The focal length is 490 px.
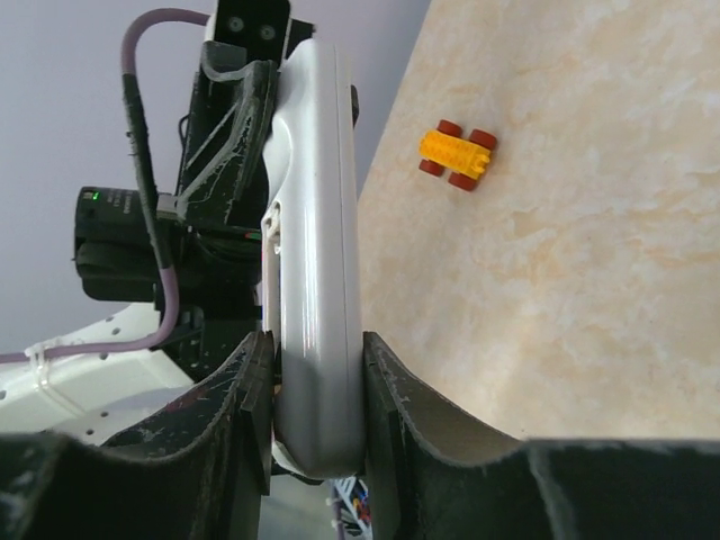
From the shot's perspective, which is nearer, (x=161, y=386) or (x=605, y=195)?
(x=161, y=386)

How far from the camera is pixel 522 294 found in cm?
44.4

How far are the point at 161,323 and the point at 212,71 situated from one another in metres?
0.168

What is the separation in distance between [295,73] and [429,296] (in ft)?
1.390

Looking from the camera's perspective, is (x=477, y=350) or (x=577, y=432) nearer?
(x=577, y=432)

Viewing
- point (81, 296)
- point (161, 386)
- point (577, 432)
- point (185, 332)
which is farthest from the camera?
point (81, 296)

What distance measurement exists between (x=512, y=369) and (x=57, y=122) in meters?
0.603

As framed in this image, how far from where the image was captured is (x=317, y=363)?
11.9 centimetres

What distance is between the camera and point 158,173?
2.153 feet

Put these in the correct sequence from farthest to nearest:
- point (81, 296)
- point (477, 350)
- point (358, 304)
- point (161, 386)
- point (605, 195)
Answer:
1. point (81, 296)
2. point (477, 350)
3. point (605, 195)
4. point (161, 386)
5. point (358, 304)

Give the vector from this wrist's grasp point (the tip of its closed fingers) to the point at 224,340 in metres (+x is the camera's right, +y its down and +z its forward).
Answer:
(-0.078, 0.026, 0.172)

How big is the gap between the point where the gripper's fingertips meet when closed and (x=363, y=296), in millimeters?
518

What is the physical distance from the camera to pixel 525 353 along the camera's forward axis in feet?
1.397

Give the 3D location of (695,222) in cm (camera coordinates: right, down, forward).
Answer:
(22.5, -3.2, 33.8)

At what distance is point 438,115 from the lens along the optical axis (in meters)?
0.618

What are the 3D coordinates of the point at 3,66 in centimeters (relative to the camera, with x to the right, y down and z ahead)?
(-42.2, -24.1, 54.7)

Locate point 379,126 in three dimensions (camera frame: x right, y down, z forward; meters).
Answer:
(0.030, -0.229, 0.781)

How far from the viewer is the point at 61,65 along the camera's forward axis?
573mm

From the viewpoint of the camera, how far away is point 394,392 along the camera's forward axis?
0.095 metres

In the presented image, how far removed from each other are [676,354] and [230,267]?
29.5 centimetres

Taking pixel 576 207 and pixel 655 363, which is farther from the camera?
pixel 576 207

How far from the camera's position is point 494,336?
0.460m

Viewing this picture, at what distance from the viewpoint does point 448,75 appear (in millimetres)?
620

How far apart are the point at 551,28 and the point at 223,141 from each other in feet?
1.410

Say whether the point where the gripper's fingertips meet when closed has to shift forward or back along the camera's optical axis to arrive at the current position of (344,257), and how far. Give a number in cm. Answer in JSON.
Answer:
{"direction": "back", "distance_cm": 1.9}

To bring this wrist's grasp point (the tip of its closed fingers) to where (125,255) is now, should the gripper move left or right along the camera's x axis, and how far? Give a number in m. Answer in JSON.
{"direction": "left", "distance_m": 0.125}

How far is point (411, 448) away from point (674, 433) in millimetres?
328
